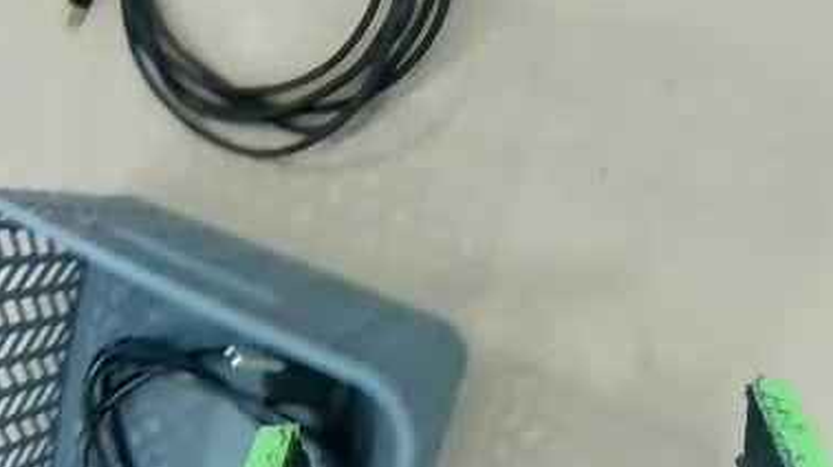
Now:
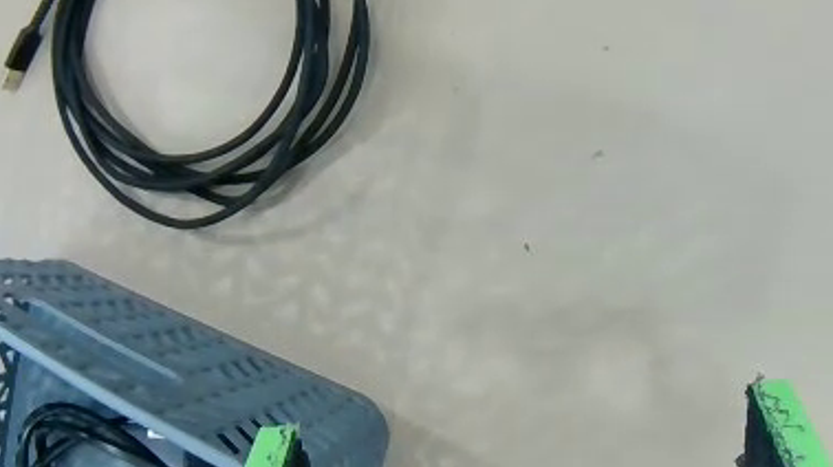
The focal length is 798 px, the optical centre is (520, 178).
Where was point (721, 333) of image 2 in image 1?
[785, 255]
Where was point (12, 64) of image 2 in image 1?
[76, 1]
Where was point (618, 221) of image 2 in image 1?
[691, 149]
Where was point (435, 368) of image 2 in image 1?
[515, 290]
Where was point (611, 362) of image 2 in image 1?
[683, 282]
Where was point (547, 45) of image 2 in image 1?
out of view
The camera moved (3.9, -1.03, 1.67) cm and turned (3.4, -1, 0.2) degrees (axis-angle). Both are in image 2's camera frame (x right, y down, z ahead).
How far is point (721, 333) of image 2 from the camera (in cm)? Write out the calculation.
Same point in image 1: (785, 255)
Lens distortion: too large to triangulate
Depth by eye ≈ 30.8 cm
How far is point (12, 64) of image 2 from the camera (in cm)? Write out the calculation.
Same point in image 1: (76, 1)
Lens distortion: too large to triangulate
Depth by eye ≈ 34.6 cm
